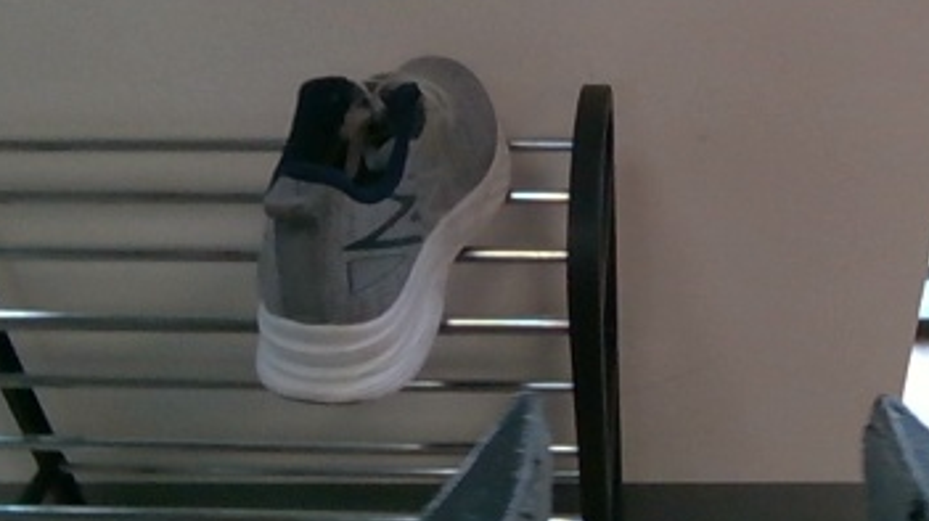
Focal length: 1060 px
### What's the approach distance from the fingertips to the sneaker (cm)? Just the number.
32.1

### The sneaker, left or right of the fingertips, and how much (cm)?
left 12.1

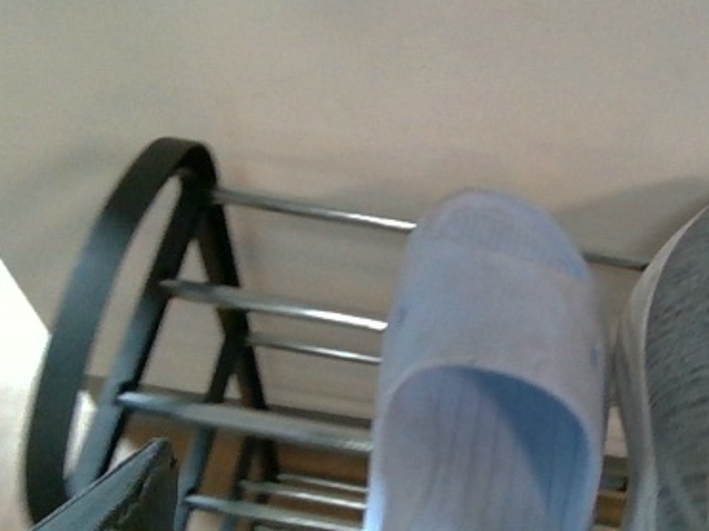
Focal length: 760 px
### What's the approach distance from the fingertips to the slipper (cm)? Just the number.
16.2

